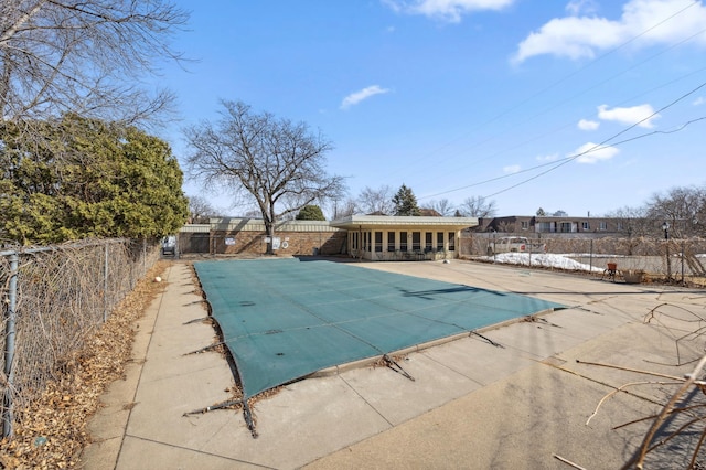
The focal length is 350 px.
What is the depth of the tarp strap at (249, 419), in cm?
334.5
